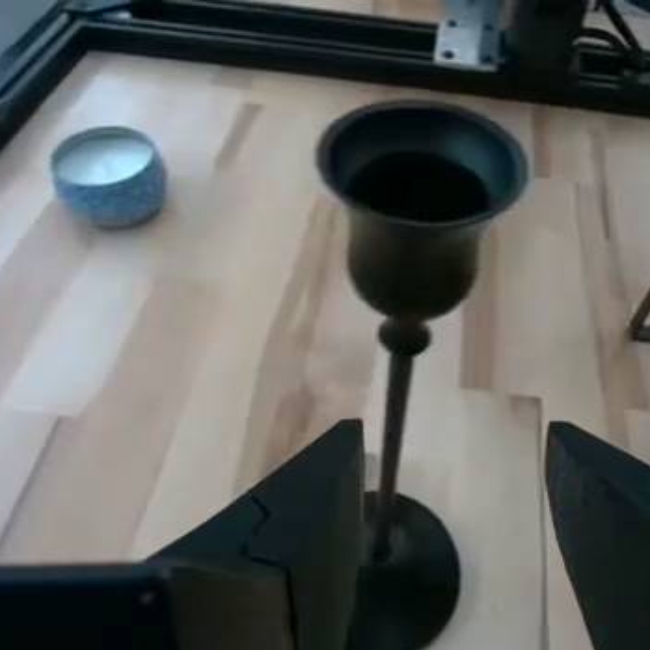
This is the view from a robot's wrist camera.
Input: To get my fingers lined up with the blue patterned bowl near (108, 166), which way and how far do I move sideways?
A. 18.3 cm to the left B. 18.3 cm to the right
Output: A
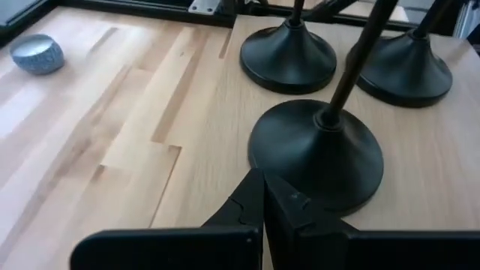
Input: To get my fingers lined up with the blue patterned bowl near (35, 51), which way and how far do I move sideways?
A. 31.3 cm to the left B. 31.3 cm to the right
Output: A
